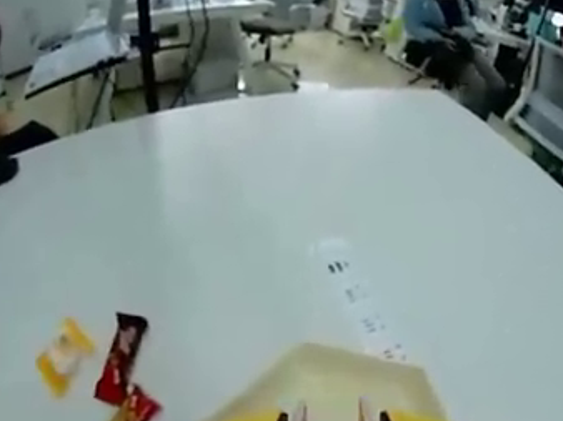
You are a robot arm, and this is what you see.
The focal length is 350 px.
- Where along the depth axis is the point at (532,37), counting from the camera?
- 260.2 cm.
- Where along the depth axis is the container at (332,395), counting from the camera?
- 28.6 cm.
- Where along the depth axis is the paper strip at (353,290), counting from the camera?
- 38.6 cm.
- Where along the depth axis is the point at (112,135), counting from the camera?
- 62.5 cm.
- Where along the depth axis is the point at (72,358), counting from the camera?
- 28.9 cm.
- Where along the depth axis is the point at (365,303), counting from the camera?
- 37.2 cm.
